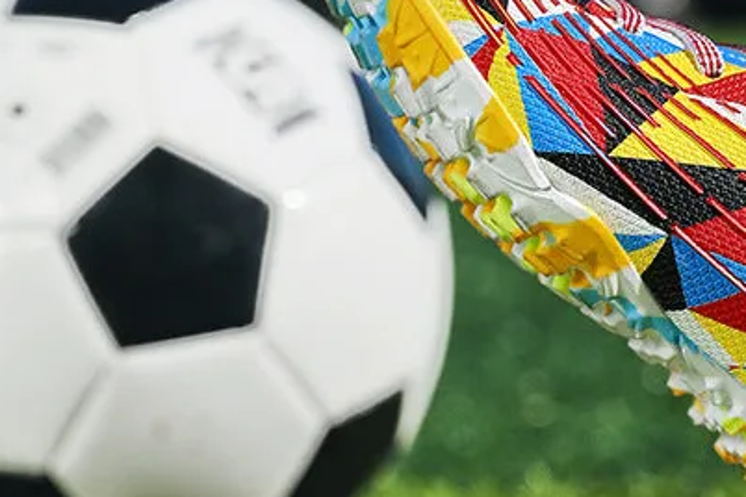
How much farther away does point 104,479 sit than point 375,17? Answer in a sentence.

I'd say 0.221 meters.

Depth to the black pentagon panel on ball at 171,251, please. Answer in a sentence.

The depth is 0.940 meters.

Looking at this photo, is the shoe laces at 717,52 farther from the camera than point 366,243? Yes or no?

No.

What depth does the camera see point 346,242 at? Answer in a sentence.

It's roughly 0.968 meters from the lens.

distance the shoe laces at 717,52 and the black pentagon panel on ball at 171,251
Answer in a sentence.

They're about 0.266 meters apart.

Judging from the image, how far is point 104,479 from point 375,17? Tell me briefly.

0.278 meters

